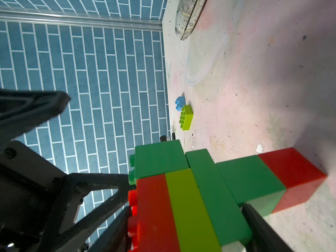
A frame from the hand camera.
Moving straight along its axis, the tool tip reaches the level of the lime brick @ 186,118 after 28 cm.
